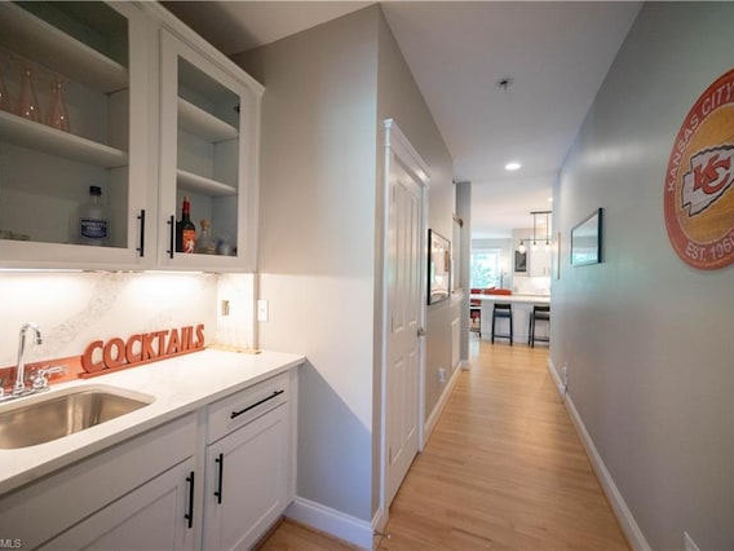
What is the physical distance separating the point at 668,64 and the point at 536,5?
26.6 inches

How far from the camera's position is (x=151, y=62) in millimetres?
1279

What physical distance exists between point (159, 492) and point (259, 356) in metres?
0.72

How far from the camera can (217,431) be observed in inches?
48.8

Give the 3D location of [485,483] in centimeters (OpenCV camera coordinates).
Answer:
(80, 138, 198)

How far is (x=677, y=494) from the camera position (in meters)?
1.12

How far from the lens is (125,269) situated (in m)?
1.23

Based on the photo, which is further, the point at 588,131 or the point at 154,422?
the point at 588,131

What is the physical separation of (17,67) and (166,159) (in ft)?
1.53

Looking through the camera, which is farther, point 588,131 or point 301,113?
point 588,131

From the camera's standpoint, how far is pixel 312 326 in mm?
1660

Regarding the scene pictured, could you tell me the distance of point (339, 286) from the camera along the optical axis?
158 cm

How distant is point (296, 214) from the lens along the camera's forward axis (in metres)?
1.69

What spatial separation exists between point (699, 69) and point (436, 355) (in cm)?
240

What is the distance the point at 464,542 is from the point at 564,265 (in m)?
3.01

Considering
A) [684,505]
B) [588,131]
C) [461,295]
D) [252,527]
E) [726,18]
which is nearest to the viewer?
[726,18]

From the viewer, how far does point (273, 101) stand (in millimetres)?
1755

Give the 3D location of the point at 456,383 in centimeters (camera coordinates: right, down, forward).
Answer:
(116, 138, 380)

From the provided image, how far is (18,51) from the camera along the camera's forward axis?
1091 mm

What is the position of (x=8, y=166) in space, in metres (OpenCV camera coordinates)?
(-1.20, -0.37, 1.07)

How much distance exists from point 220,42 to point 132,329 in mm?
1685

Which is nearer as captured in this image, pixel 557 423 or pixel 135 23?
pixel 135 23

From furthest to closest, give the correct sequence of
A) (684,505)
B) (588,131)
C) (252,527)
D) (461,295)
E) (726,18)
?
(461,295), (588,131), (252,527), (684,505), (726,18)
